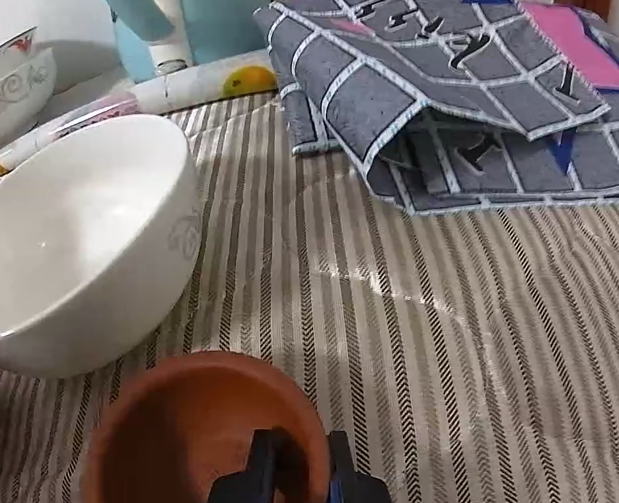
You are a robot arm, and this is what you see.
What's the range from the camera to pixel (188, 266)?
A) 9 cm
B) 14 cm
B)

If you stretched a string from pixel (298, 358) straight to pixel (528, 356), how long would it be?
A) 14 cm
B) 9 cm
B)

Looking at this photo, what's the depth of pixel (528, 356)?
A) 7 cm
B) 24 cm
C) 13 cm
C)

Depth check: is pixel (366, 290) in front of pixel (26, 103) from the camera's point of view?
A) Yes
B) No
A)

Looking at this photo, what's the depth of pixel (41, 297)?
A) 32 cm
B) 8 cm
C) 65 cm
D) 16 cm
D)

What depth does the camera see pixel (298, 358) at?
A) 9 cm
B) 6 cm
C) 14 cm
D) 23 cm
C)

